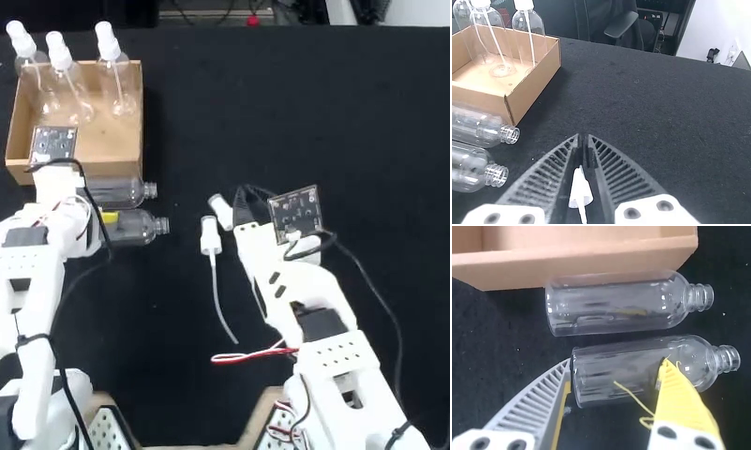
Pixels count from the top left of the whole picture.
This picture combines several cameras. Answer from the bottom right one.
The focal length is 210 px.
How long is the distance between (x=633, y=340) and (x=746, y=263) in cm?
10.5

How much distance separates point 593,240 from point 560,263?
59mm

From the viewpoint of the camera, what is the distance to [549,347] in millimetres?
166

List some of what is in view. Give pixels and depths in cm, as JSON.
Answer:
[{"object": "box", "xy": [592, 259], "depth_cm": 12.4}]

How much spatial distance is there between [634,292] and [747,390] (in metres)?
0.113

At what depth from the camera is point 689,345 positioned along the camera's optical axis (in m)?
0.140

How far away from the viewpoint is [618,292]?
134mm

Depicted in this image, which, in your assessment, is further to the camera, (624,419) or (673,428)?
(624,419)

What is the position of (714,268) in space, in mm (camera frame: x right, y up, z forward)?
(91, 51, 164)

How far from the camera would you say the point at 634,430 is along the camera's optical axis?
16.0 centimetres

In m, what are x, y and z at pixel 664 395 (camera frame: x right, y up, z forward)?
(0.033, -0.030, 0.104)

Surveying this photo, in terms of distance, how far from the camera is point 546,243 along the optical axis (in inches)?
6.78

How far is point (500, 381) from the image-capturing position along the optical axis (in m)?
0.166

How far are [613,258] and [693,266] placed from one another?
3.05 inches

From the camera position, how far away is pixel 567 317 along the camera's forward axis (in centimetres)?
13.4

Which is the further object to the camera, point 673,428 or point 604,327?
point 604,327

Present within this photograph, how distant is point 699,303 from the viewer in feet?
0.459

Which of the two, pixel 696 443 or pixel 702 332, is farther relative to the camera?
pixel 702 332
